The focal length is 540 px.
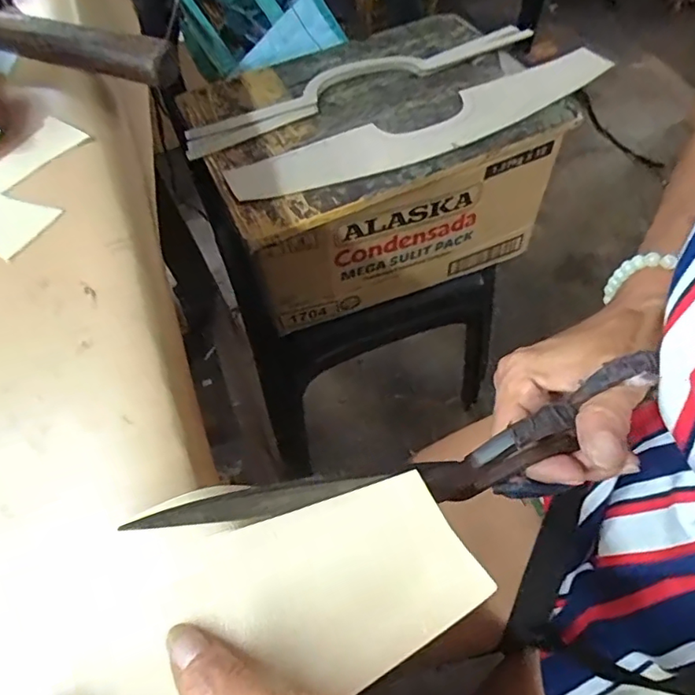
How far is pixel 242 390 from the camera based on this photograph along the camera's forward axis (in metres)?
1.19

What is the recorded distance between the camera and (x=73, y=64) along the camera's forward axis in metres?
0.39

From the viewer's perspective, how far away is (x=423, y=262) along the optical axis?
0.66 metres

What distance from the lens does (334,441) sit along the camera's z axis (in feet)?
3.59

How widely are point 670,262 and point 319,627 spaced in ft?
0.77

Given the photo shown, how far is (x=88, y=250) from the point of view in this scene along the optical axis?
12.16 inches

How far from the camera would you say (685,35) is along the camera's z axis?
1665mm

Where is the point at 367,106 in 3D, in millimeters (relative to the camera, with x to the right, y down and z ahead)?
(23, -270, 599)

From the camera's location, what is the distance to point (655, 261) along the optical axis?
27.0cm

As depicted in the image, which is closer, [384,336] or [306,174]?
[306,174]

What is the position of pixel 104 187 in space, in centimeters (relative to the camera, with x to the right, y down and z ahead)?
(-15.0, -9.9, 33.6)

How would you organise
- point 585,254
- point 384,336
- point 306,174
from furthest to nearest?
point 585,254, point 384,336, point 306,174

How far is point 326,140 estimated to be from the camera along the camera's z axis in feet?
1.87

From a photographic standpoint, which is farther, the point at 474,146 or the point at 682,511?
the point at 474,146

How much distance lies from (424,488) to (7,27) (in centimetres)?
41.6

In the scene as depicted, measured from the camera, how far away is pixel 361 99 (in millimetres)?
607

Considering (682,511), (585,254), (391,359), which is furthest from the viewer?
(585,254)

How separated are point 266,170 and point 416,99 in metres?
0.20

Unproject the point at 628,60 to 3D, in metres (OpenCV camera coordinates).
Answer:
(0.905, -0.924, 1.694)

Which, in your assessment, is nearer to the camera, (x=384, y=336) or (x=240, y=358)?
(x=384, y=336)

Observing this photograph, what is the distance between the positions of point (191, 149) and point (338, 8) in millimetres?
871

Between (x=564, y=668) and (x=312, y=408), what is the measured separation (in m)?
0.78

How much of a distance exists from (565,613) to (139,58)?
1.506 feet
